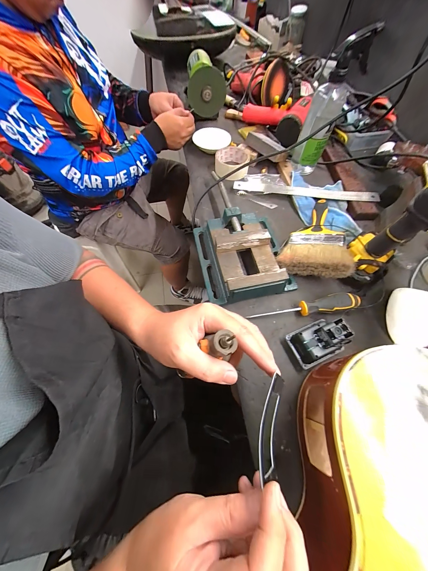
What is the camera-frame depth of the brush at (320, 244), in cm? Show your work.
Edges: (276, 259), (353, 259)
Physical span parallel to the image plane ≈ 14.8 cm
Apparent span = 353 − 276 = 77 px
Focal length ≈ 200 px
Distance from the camera = focal length × physical span ÷ apparent span = 200 × 14.8 ÷ 77 = 38.4 cm
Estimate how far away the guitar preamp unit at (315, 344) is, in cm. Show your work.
Edges: (293, 355), (349, 327)
Physical span parallel to the image plane ≈ 9.3 cm
Apparent span = √((349 − 293)² + (355 − 327)²) = 63 px
Distance from the camera = focal length × physical span ÷ apparent span = 200 × 9.3 ÷ 63 = 29.5 cm
